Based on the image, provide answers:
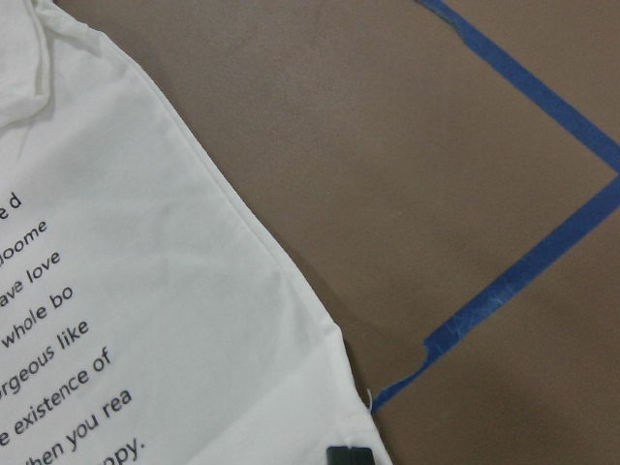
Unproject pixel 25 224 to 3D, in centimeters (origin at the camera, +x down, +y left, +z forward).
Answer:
(-0.4, 16.7, 26.2)

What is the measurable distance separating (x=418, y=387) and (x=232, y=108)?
0.566ft

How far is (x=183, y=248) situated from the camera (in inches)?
9.26

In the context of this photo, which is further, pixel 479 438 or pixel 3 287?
pixel 3 287

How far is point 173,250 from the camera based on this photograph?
0.24m

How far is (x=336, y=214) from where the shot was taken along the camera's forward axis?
8.73 inches

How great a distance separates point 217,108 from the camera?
253 millimetres

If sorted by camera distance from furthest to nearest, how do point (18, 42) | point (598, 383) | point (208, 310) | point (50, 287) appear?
point (18, 42) > point (50, 287) > point (208, 310) > point (598, 383)

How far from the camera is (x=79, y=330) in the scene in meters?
0.24

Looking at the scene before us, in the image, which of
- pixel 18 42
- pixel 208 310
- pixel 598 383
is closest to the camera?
pixel 598 383

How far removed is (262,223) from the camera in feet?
0.75

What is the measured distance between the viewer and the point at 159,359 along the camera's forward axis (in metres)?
0.22

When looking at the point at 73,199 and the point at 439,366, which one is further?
the point at 73,199

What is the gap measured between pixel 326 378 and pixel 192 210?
0.365ft

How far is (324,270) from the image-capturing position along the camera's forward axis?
217mm

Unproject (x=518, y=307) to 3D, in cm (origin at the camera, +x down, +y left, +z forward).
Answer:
(3.3, -8.9, 19.3)

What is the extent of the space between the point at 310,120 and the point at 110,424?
185mm

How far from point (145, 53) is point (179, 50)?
0.02m

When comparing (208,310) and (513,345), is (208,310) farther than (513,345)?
Yes

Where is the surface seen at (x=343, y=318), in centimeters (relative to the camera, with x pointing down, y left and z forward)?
(4.1, -1.5, 20.9)

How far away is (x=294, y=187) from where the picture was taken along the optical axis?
230 mm

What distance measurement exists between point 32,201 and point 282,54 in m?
0.17

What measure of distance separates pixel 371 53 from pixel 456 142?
0.07 metres
